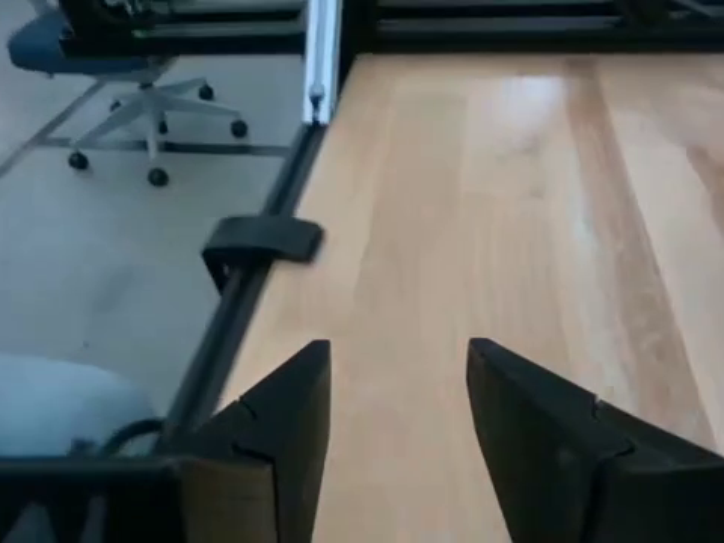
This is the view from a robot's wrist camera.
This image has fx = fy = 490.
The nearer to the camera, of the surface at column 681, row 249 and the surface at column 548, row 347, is the surface at column 548, row 347.
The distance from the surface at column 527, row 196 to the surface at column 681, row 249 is 77 mm.
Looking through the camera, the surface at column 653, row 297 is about 217 mm away.
